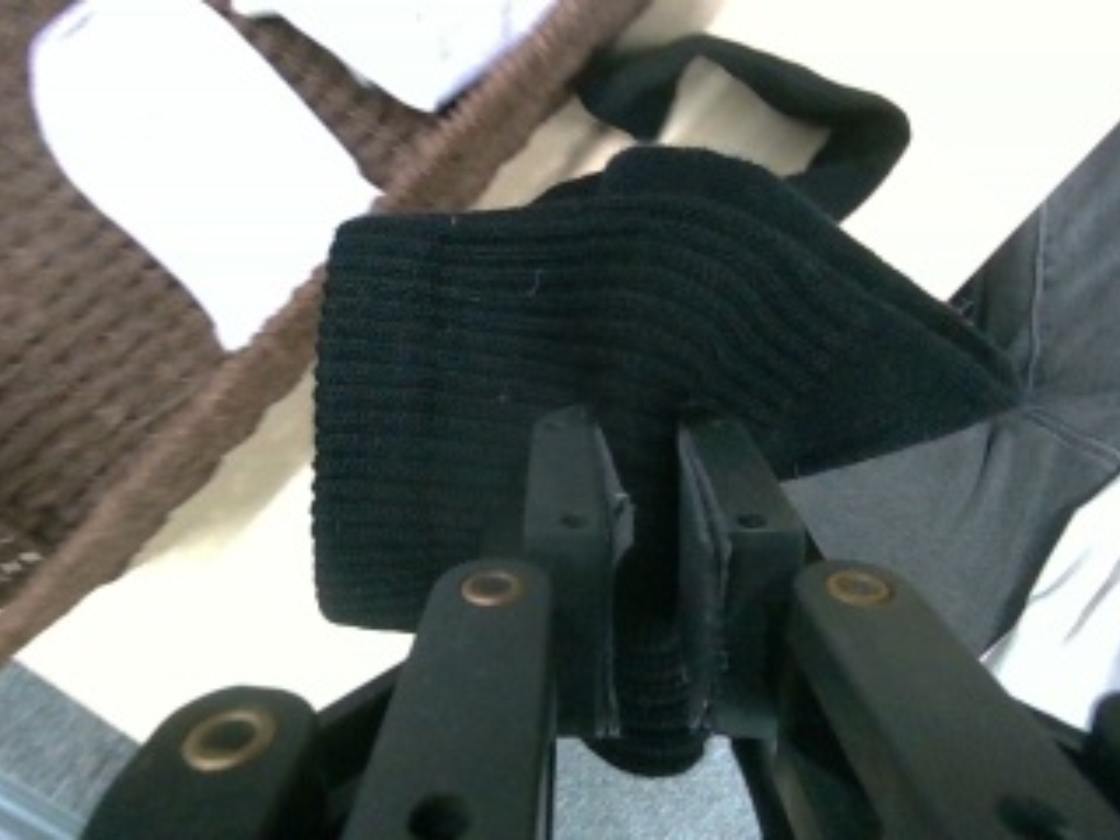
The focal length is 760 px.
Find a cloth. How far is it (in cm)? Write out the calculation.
Location: (187, 138)
Endpoints: (113, 215), (270, 71)
Span in pixels = √((270 − 113)² + (215 − 71)²) = 213 px
True span ≈ 8.1 cm
Depth = focal length × true span ÷ span in pixels = 760 × 8.1 ÷ 213 = 28.9 cm
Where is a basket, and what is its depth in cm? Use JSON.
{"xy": [36, 397], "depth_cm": 29.6}
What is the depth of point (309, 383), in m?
0.311
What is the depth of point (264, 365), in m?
0.218
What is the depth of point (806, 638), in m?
0.069
